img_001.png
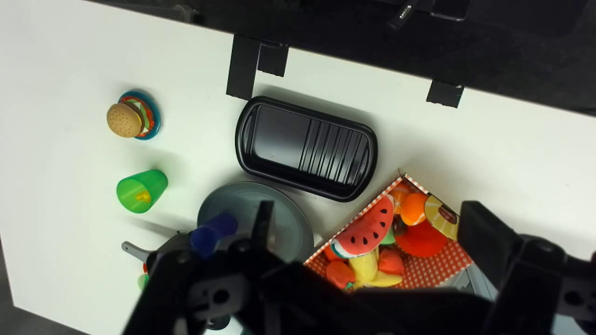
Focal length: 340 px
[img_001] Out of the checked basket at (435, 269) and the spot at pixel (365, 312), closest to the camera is the spot at pixel (365, 312).
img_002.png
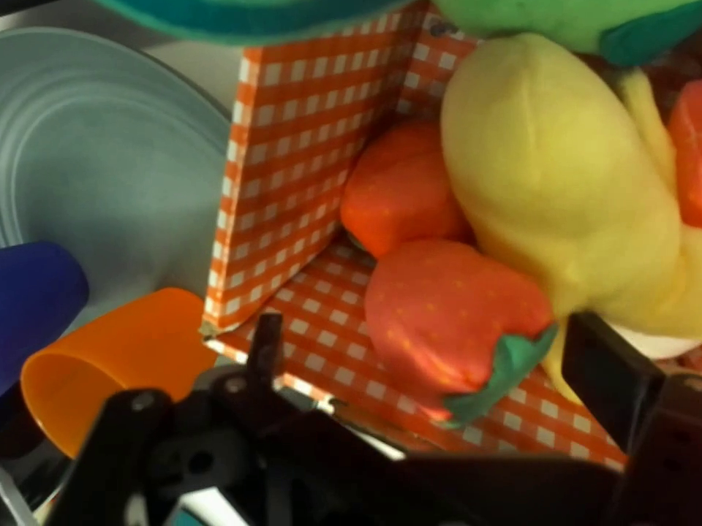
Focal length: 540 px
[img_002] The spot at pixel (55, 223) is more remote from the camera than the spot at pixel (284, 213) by 5.4 in.
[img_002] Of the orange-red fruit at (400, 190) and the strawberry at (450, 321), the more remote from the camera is the orange-red fruit.
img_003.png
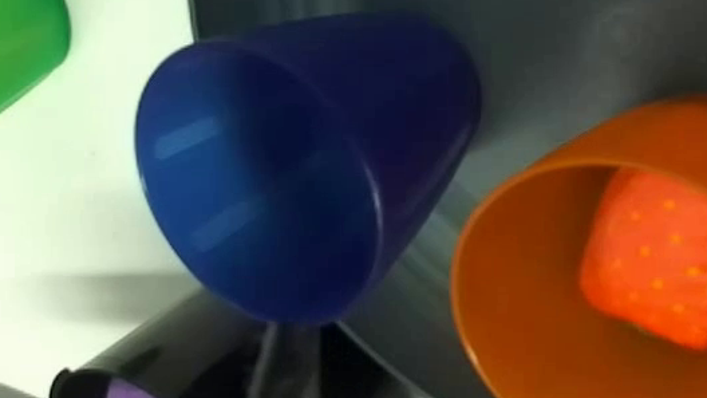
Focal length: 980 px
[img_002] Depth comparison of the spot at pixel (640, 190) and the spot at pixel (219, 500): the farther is the spot at pixel (219, 500).
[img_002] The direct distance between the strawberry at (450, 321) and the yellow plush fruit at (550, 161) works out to 1.8 in.
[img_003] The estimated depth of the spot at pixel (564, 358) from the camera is 9.4 in.
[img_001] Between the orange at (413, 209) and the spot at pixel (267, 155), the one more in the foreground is the orange at (413, 209).
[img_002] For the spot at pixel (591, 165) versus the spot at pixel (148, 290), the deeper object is the spot at pixel (148, 290).
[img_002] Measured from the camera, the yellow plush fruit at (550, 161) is 5.1 in away.
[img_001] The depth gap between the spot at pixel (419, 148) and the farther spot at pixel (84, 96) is 4.8 in.
